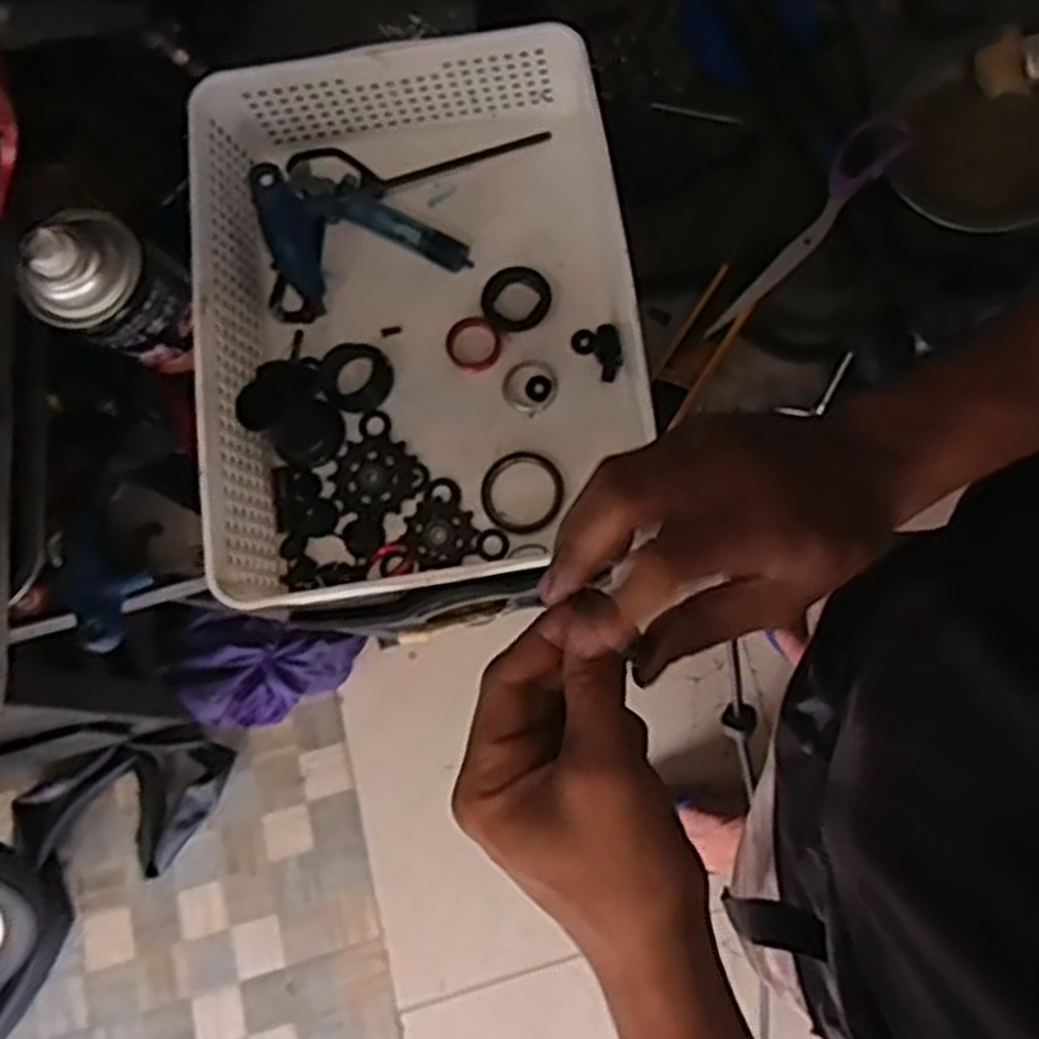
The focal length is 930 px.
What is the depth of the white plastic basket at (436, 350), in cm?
57.1
